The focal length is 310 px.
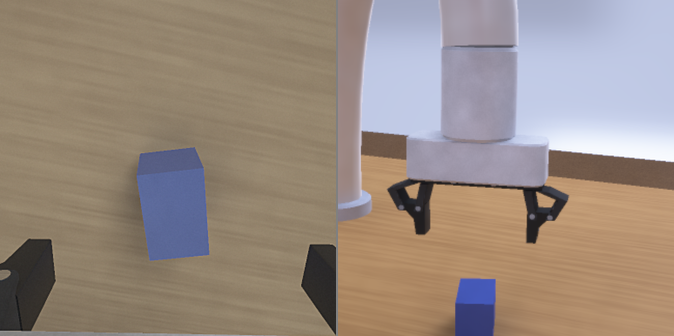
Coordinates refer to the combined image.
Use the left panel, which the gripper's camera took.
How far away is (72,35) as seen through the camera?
15.9 cm

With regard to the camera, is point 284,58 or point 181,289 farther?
point 181,289

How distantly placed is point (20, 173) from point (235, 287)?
0.165 metres

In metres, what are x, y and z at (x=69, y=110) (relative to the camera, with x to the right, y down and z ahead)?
(-0.056, -0.032, 0.172)

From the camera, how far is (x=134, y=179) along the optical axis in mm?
188

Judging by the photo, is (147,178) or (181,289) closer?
(147,178)

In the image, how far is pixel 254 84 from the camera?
171 mm

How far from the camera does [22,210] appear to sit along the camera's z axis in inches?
7.54

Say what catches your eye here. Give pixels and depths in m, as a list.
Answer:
- block (173, 203): 0.154 m

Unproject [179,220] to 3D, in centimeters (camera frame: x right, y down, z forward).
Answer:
(0.6, 2.7, 15.7)

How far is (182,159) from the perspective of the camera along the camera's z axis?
0.163 metres

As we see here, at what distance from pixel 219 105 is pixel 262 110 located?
0.024 m

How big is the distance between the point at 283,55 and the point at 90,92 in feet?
0.347

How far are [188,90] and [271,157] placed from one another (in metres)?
0.064

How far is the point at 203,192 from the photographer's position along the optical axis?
0.152 metres

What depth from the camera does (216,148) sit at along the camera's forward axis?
0.183m

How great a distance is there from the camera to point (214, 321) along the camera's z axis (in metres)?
0.229
